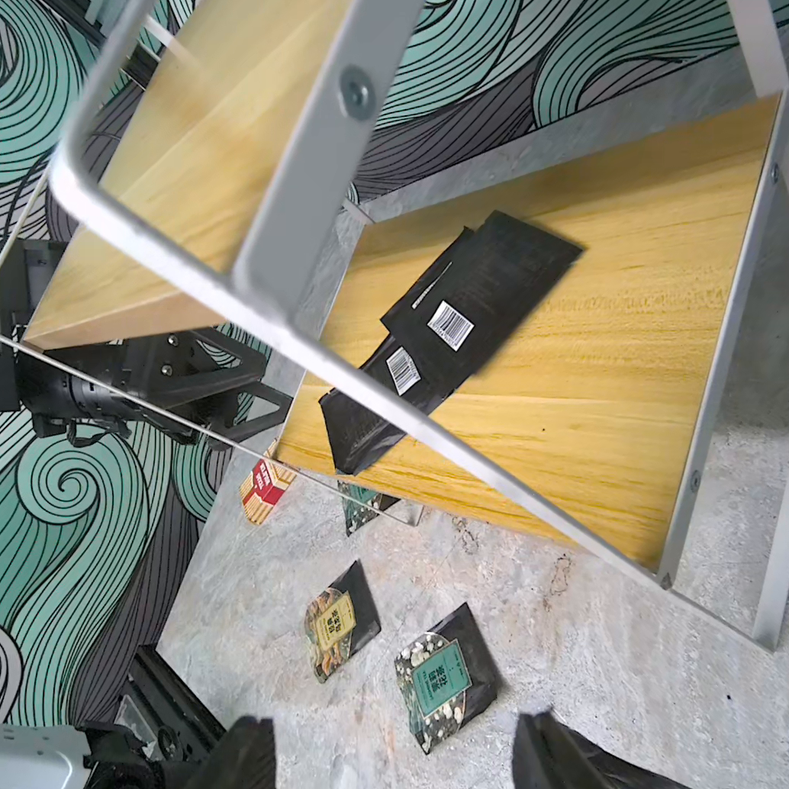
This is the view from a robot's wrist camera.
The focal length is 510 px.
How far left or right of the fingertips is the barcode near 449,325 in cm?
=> right by 3.5
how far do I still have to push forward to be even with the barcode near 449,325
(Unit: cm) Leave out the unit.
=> 22.5
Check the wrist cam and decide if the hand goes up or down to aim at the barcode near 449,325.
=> up
